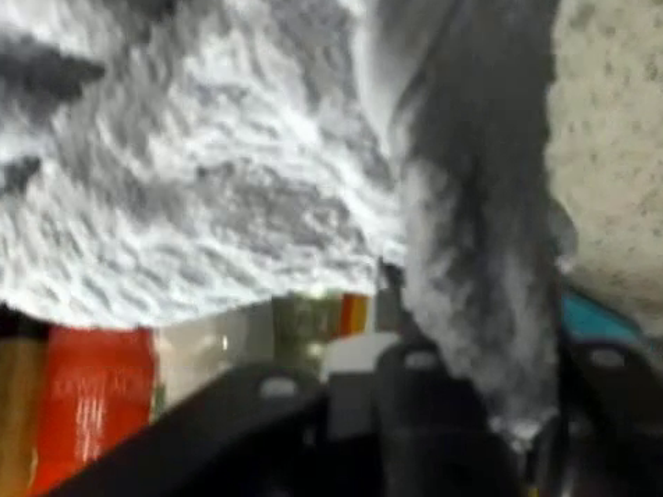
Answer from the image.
how far apart the spot at <616, 75> and the spot at <563, 492>
Give it in inches. A rough figure will do.
Answer: 6 in
How far is the spot at <482, 273> located from the spot at <121, 358> (inches)? A rough figure will do.
Answer: 11 in
Give me the depth of the spot at <616, 75>. Give it in inches. A rough figure will do.
Answer: 11 in
Is the spot at <255, 351> further away from the camera than the spot at <482, 273>? Yes or no?
Answer: Yes
